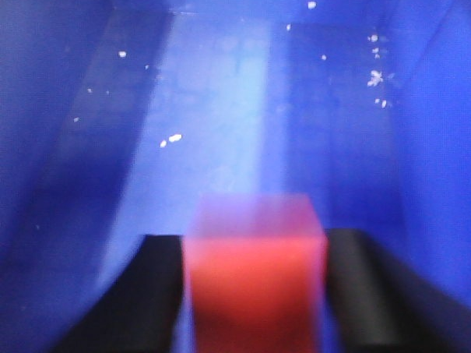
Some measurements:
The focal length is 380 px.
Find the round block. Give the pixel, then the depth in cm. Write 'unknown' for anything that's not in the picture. unknown
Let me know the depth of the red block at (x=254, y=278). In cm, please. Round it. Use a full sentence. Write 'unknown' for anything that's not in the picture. The depth of the red block at (x=254, y=278) is 9cm.
